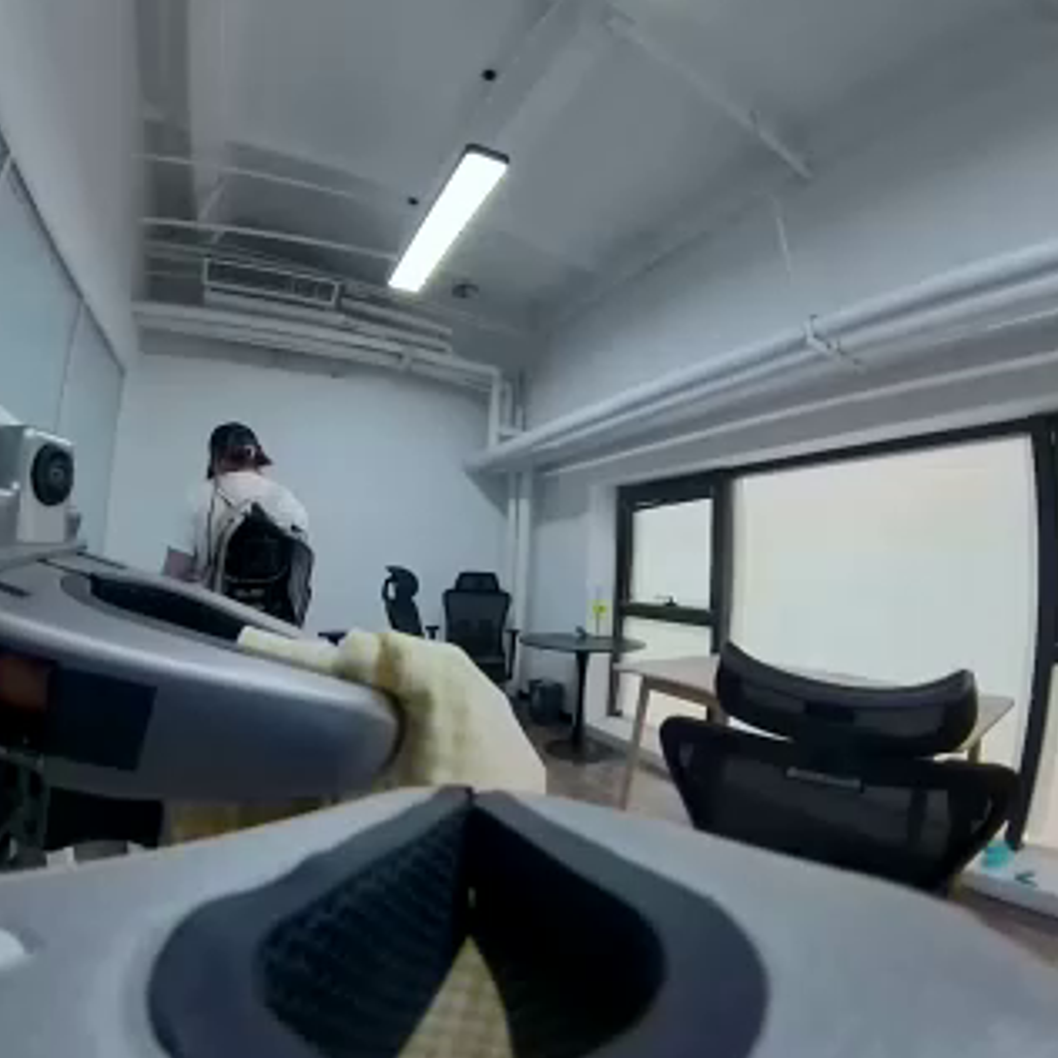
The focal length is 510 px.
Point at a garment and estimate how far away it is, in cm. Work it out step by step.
Position in the image: (219, 500)
Endpoints: (173, 546), (292, 492)
Apparent size = √((292 - 173)² + (546 - 492)²) = 131 px
Real size ≈ 49.0 cm
Distance from the camera = focal length · real size / apparent size = 510 · 49.0 / 131 = 190.8 cm
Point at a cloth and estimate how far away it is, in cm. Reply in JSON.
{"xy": [463, 734], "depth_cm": 13.3}
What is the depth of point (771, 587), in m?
2.74
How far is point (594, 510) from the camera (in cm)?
385.4
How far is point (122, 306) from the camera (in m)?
2.96
